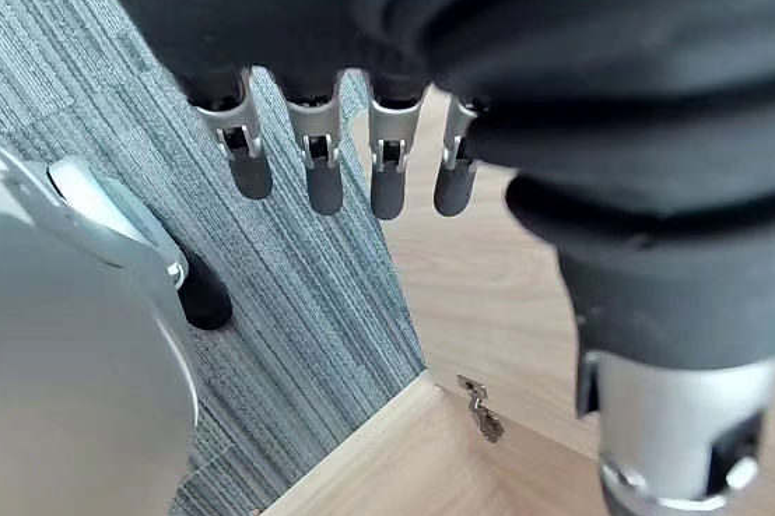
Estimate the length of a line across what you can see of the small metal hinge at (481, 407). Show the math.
True size ≈ 10.5 cm
Opposite edges: (467, 378), (497, 441)
Size in the image = √((497 - 467)² + (441 - 378)²) = 70 px
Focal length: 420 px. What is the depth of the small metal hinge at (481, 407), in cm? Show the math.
Depth = focal length · true size / size in the image = 420 · 10.5 / 70 = 63.0 cm
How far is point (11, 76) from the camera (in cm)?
48.6
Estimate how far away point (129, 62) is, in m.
0.535
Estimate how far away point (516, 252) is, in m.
0.414
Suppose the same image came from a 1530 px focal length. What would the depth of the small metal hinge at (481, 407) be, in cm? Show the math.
Depth = focal length · true size / size in the image = 1530 · 10.5 / 70 = 229.5 cm
